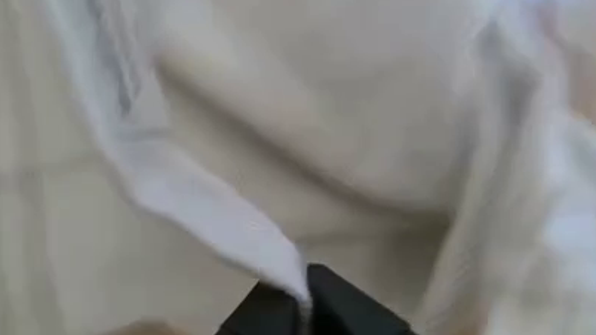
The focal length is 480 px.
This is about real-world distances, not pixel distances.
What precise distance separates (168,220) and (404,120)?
0.10 meters

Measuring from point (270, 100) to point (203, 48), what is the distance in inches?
1.26

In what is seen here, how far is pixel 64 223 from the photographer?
14.5cm

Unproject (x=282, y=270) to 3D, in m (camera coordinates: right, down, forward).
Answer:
(-0.003, 0.022, 0.101)

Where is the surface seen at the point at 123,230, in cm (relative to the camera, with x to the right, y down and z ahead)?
(-5.7, 2.1, 15.1)

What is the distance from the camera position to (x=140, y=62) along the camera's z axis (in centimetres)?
17.4

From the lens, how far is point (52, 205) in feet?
0.48

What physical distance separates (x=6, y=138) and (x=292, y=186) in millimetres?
100

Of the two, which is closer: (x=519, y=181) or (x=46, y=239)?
(x=46, y=239)

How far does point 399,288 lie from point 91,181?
0.12 meters

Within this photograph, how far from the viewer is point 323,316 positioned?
3.24 inches

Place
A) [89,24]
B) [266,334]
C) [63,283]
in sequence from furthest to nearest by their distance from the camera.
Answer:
[89,24] → [63,283] → [266,334]

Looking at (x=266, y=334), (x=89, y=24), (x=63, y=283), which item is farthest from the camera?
(x=89, y=24)

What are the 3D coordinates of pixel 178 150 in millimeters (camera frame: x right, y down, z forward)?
(-43, -6, 171)

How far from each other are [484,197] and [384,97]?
0.178 ft

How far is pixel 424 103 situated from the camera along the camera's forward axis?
0.646 feet

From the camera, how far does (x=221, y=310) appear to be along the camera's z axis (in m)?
0.15

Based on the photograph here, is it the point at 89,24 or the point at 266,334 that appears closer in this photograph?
the point at 266,334

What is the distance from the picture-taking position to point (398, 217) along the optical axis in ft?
0.62

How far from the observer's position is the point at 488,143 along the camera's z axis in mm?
200

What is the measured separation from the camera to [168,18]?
0.18m

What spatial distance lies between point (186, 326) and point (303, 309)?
7.2cm
